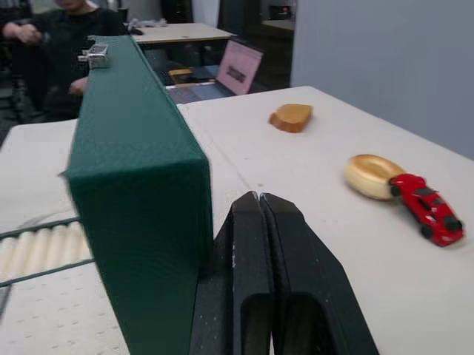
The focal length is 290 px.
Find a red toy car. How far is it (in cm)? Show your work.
Position in the image: (441, 227)
Edges: (401, 175), (452, 242)
Size in pixels = √((452 - 401)² + (242 - 175)²) = 84 px
Real size ≈ 9.8 cm
Depth = focal length · real size / size in pixels = 290 · 9.8 / 84 = 33.8 cm
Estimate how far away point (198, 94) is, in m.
1.200
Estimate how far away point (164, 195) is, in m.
0.066
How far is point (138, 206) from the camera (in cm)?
6.5
